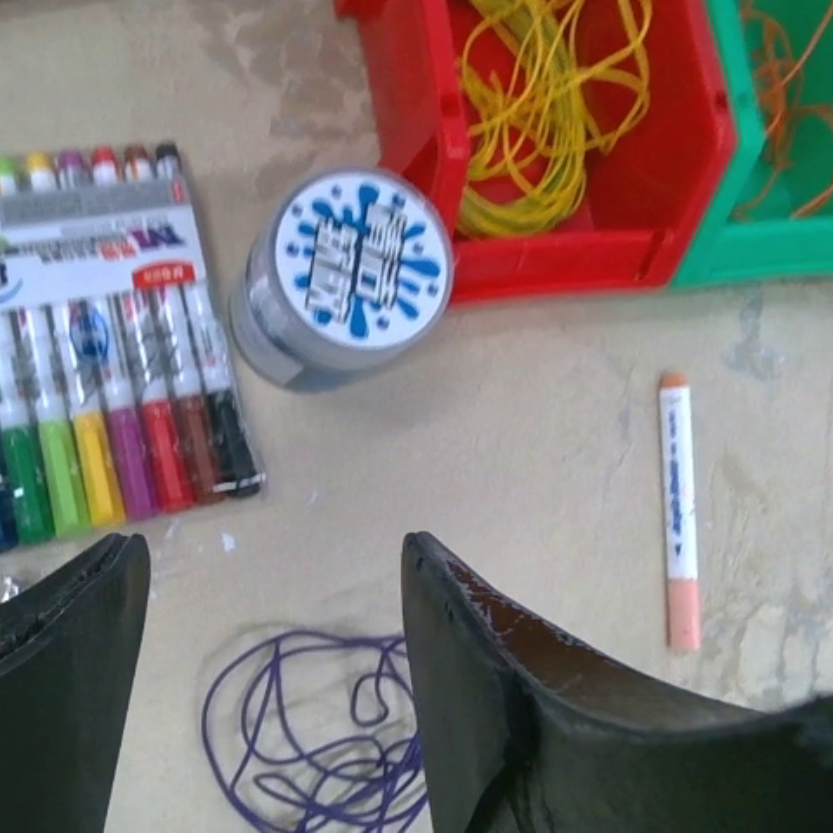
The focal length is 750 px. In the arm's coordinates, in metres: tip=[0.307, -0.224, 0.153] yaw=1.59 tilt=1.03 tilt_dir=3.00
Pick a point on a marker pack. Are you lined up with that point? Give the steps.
Marker pack: pixel (108, 446)
Going straight down, the gripper lands at: (192, 554)
Gap right in the picture: about -0.033 m
Gap up in the picture: about 0.038 m
Picture right, in the arm's axes = (cos(yaw), sin(yaw)) = (cos(1.59), sin(1.59)) = (-0.019, 1.000)
Picture up, in the arm's axes = (-sin(yaw), cos(yaw)) = (-1.000, -0.019)
Move = gap right * picture right + gap up * picture up = -0.033 * (-0.019, 1.000) + 0.038 * (-1.000, -0.019) = (-0.037, -0.034) m
Target = tip + move = (0.307, -0.224) + (-0.037, -0.034) = (0.270, -0.258) m
Length of the move = sqrt((-0.037)^2 + (-0.034)^2) = 0.050 m
Lined up (within 0.02 m)? 0.050 >= 0.02, so no
